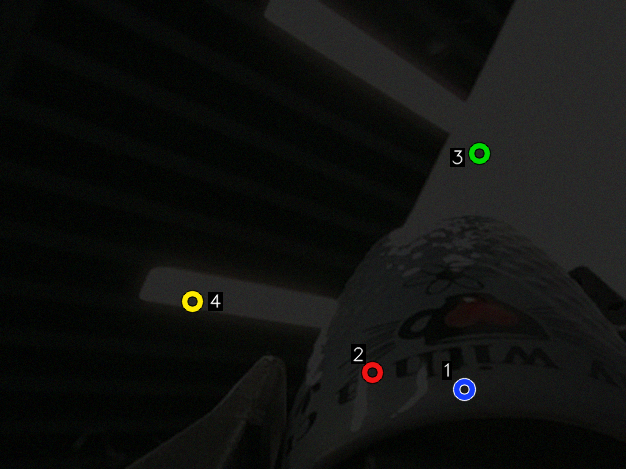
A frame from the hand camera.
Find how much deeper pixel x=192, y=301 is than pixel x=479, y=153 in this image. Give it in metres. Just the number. 1.62
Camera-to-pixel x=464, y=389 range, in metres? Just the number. 0.09
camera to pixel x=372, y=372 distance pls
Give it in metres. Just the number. 0.11
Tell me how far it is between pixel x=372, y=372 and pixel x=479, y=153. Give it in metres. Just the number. 0.79
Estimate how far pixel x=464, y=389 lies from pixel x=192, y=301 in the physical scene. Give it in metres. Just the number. 2.44
